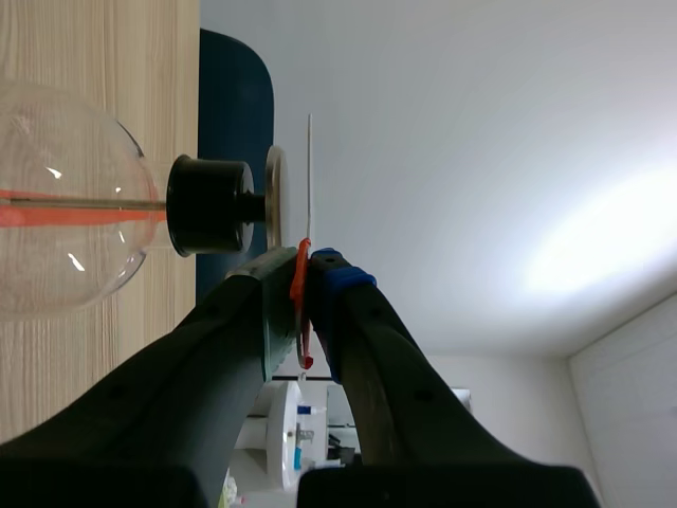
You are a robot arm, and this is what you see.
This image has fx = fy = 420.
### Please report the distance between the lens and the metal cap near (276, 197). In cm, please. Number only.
16.4

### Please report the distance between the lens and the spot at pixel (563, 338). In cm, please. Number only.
222.0

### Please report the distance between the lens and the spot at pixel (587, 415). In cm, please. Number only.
227.8

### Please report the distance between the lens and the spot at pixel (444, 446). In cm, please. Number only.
5.8

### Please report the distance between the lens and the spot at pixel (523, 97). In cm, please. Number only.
100.6

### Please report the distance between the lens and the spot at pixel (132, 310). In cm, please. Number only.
38.2

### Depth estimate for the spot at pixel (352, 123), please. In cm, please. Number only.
108.7

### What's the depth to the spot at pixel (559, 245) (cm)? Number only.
151.2

